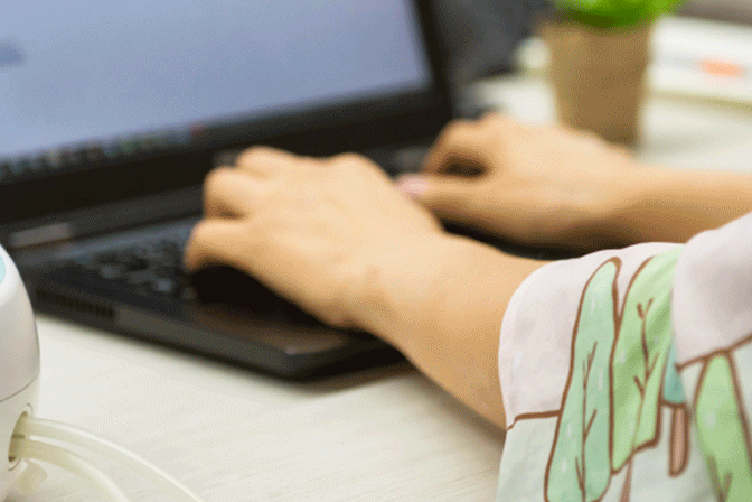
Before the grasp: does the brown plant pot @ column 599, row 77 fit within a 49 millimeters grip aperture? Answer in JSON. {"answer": false}
